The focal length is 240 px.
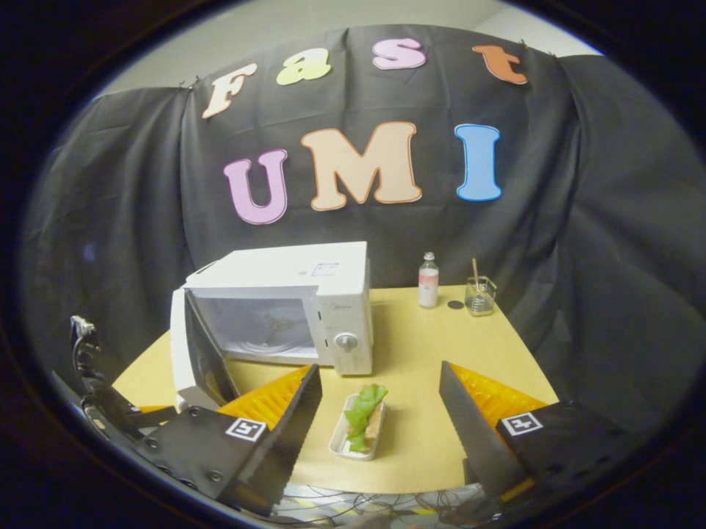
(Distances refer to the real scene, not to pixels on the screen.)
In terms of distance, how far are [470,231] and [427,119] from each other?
450 mm

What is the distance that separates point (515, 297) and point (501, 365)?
19.82 inches

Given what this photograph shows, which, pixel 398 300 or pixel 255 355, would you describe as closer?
pixel 255 355

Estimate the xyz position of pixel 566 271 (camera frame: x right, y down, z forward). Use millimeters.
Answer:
(811, 23, 623)

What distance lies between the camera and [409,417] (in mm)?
340

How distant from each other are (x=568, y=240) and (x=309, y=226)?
0.97m

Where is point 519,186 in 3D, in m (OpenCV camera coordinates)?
(0.550, -0.309, 0.605)

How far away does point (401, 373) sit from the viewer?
463 millimetres

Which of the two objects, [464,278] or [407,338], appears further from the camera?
[464,278]

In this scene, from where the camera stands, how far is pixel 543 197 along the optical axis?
23.72 inches

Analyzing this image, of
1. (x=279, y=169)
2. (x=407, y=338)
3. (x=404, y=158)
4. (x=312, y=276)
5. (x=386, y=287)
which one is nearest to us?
(x=312, y=276)

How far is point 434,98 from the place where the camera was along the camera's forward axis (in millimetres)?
538

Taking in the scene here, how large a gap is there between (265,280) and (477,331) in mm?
553

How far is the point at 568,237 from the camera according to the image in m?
0.59

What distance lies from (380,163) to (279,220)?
16.26 inches

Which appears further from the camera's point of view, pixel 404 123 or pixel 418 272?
pixel 418 272

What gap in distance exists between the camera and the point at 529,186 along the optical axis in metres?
0.59

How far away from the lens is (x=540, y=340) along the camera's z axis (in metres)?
0.77

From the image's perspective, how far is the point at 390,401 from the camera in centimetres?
38.8

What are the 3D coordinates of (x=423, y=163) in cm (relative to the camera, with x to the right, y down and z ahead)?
(21.1, -36.1, 64.9)

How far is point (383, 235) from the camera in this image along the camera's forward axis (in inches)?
30.42

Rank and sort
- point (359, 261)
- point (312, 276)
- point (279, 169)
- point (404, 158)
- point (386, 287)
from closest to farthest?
point (312, 276) → point (359, 261) → point (404, 158) → point (279, 169) → point (386, 287)

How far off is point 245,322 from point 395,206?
2.000ft
